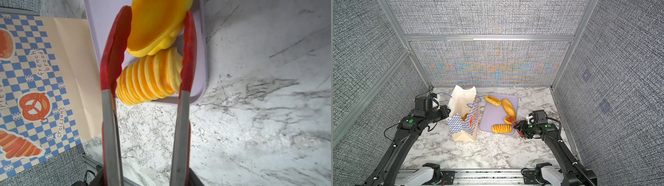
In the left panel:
Quick sanity check: is the tart shell seen at [158, 17] closer than 100 millimetres to the end effector tips? Reply YES or NO.
=> NO
How much higher or lower than the tool line is the ribbed roll seen at [150, 77], as seen by the wrist camera? Don't use digits.
=> twenty-eight millimetres up
Give the along-axis distance from the fingertip plane to the ribbed roll seen at [150, 77]. Don't use digits.
=> one hundred twelve millimetres
How far is the ribbed roll seen at [150, 77] laterally from where the fingertips are? Don't use digits.
=> six millimetres to the right
